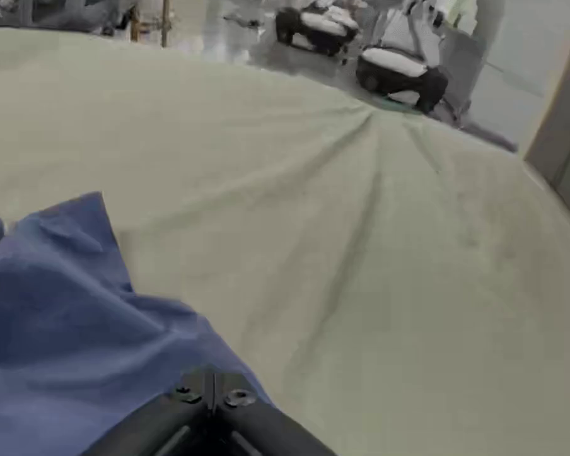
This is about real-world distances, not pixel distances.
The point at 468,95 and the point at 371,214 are 108.5 in apart.
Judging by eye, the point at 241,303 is 10.2 in from the camera.
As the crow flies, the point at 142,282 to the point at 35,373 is 4.2 in.
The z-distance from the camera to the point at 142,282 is 9.6 in.
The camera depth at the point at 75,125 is 14.7 in.
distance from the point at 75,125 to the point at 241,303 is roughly 12.1 in
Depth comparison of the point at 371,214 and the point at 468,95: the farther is the point at 468,95.
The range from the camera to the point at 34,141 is 12.8 in.
